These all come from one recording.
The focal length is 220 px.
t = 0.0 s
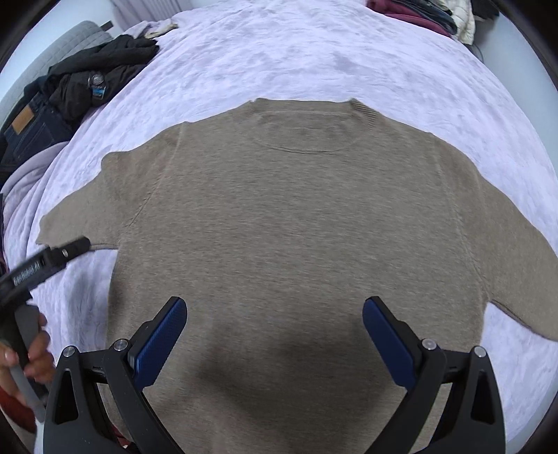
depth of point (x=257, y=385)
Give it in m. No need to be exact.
0.15 m.

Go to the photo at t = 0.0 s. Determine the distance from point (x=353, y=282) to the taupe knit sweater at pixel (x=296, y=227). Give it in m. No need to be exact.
0.07 m.

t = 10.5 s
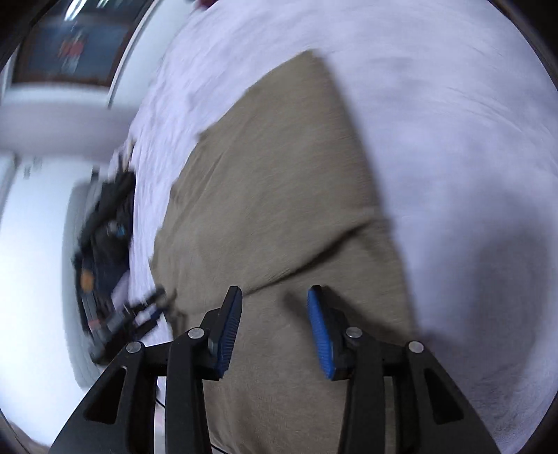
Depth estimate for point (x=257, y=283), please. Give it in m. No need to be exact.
0.16 m.

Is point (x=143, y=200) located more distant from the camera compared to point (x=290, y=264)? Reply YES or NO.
YES.

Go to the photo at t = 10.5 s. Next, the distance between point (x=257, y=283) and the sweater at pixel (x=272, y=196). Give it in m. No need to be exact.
0.07 m.

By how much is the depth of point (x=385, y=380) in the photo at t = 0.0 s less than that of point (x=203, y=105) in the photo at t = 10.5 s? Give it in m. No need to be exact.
0.13 m.

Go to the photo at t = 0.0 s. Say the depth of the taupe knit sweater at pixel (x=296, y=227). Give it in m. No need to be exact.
0.19 m.

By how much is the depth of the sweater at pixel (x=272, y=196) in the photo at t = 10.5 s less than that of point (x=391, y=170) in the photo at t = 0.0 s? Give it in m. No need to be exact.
0.04 m.

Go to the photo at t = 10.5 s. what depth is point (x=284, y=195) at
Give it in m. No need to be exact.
0.15 m.

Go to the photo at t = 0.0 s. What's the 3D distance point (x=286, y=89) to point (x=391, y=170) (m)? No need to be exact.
0.18 m.

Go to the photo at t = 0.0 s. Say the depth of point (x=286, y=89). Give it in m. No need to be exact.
0.25 m.

